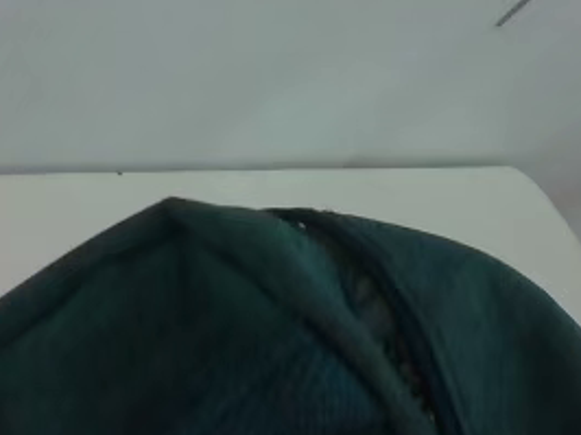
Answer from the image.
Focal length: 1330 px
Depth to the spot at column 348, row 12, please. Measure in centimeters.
52cm

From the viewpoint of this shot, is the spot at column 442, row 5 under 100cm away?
yep

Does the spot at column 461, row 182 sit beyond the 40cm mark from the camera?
yep

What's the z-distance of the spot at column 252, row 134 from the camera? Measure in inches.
22in

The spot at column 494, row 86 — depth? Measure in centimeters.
68cm

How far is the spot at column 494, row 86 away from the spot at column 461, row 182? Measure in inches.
3in

